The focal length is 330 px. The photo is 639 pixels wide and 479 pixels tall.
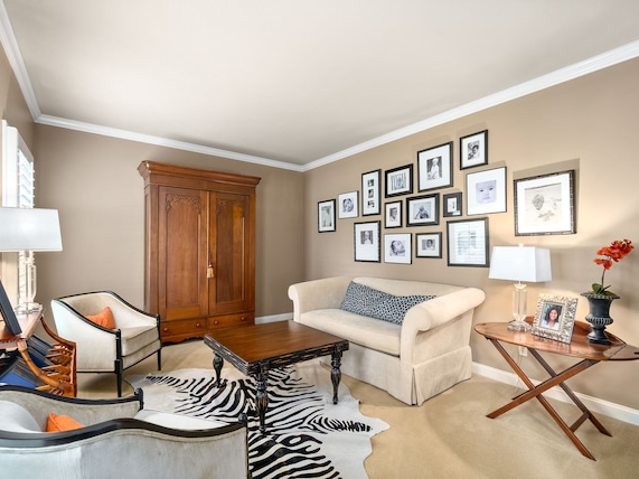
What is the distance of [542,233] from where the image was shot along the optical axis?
2767 millimetres

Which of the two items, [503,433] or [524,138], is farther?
[524,138]

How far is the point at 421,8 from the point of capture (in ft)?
6.47

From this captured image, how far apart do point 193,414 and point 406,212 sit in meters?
2.89

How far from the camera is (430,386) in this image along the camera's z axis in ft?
8.70

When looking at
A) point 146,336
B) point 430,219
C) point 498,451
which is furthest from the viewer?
point 430,219

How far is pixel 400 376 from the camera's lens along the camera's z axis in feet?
8.57

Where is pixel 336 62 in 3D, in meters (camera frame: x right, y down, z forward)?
(0.13, -1.34, 2.53)

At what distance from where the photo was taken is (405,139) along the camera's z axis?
391cm

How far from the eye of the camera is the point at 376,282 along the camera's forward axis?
396cm

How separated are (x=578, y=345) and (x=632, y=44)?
6.83 feet

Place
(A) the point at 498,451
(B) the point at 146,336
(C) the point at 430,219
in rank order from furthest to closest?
(C) the point at 430,219 > (B) the point at 146,336 > (A) the point at 498,451

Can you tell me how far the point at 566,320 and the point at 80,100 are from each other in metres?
4.41

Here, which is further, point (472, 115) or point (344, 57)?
point (472, 115)

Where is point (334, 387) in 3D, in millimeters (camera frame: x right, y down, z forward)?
(112, 1133, 2553)

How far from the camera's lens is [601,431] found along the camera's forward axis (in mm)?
2190

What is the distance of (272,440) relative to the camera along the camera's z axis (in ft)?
6.81

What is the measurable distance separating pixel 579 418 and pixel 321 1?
3.16 m

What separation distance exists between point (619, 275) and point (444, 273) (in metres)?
1.38

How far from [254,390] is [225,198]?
244cm

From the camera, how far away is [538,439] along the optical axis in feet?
6.90

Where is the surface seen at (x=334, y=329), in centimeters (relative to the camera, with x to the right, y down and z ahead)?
(14, 88, 326)

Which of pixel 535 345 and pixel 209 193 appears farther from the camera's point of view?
pixel 209 193
